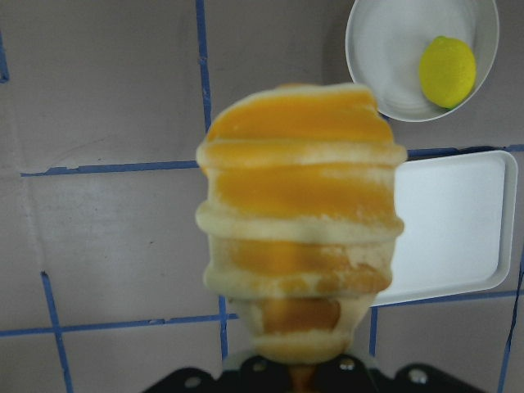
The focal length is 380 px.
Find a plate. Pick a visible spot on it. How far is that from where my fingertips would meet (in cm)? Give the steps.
Where the fingertips would meet: pixel (292, 336), depth ≈ 16.0 cm
Plate: pixel (390, 33), depth ≈ 48.1 cm
Ahead = object depth − fingertip depth = 48.1 − 16.0 = 32.1 cm
Right of the fingertips ≈ 14.6 cm
Down from the fingertips ≈ -26.5 cm
Total distance = √(ahead² + right² + down²) = √(32.1² + 14.6² + (-26.5)²) = 44.1 cm
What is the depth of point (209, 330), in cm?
58.0
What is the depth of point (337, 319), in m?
0.109
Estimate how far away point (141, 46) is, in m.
0.463
